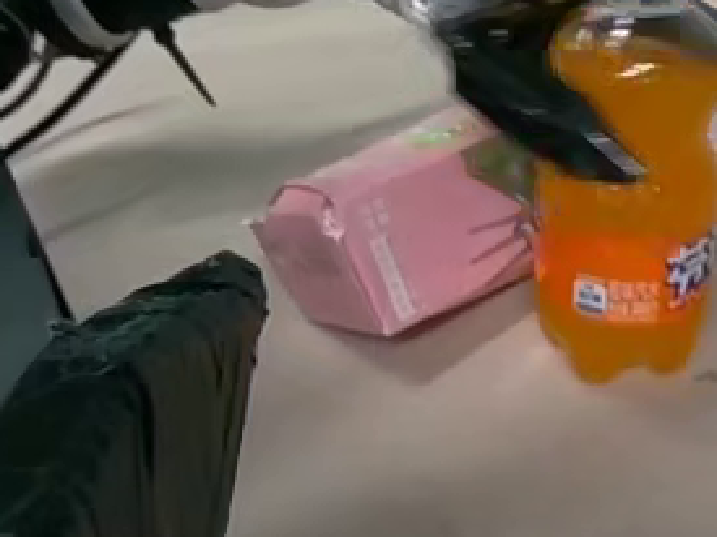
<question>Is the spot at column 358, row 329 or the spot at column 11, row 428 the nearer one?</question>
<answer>The spot at column 11, row 428.</answer>
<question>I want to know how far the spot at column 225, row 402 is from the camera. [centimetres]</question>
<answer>9.4 centimeters.</answer>
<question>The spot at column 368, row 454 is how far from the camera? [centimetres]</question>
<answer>33.8 centimeters.</answer>
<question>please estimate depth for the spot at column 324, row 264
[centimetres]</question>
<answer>36.7 centimeters.</answer>
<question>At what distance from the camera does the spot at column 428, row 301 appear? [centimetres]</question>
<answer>36.7 centimeters.</answer>
